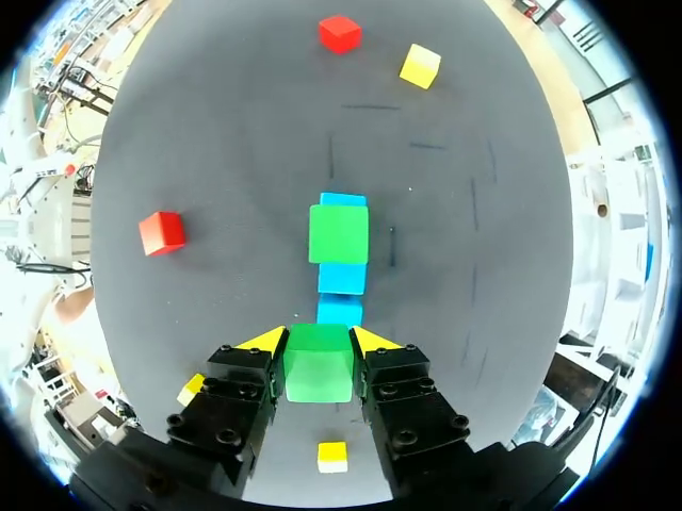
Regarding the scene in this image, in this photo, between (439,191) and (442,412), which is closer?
(442,412)

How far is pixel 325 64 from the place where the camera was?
0.162 m

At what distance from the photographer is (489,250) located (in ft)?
0.542

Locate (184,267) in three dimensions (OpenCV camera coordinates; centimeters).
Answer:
(-13.0, 1.8, 17.6)

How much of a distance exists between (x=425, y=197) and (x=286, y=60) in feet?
0.620

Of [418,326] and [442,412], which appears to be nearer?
[442,412]

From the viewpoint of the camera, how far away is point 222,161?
0.558 feet

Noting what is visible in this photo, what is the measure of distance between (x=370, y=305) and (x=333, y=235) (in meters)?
0.085

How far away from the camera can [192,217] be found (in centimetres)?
17.3

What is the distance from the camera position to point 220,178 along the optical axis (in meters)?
0.171

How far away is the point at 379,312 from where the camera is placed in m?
0.172

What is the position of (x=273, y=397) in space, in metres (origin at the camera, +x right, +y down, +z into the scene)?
(-0.021, 0.058, 0.072)

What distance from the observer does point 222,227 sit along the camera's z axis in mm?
173

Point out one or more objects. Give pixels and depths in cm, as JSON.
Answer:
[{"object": "green cube", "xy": [320, 374], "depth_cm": 8.3}]

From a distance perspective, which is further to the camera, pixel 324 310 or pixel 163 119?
pixel 163 119

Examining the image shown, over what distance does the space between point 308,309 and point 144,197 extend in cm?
20.4

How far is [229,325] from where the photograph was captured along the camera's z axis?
17.7 centimetres

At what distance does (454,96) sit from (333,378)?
251mm
